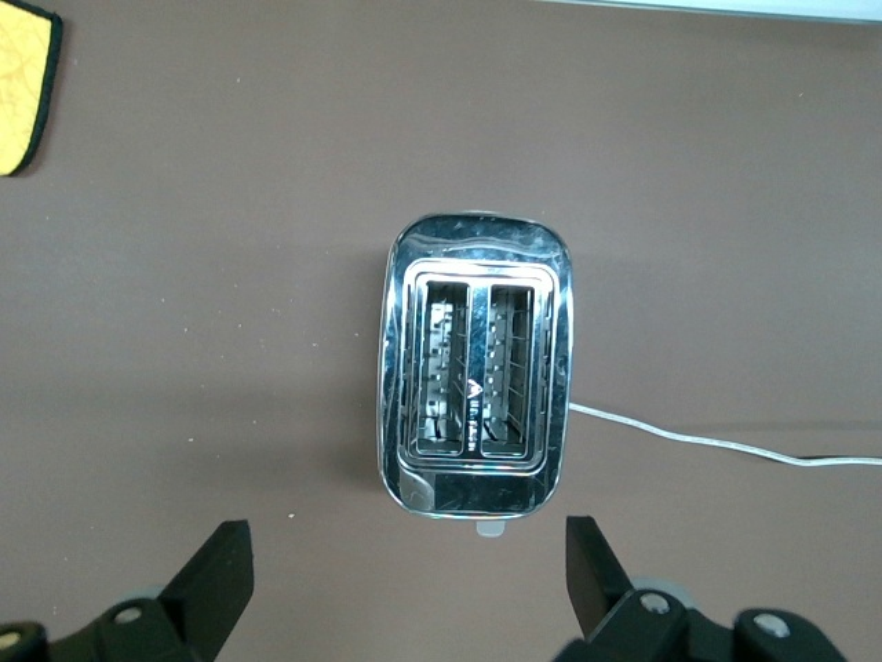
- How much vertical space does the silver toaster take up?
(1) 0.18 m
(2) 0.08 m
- 1
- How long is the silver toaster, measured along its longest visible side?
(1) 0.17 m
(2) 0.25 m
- 2
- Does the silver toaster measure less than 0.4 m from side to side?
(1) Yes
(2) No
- 1
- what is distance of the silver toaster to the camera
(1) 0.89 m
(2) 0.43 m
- 2
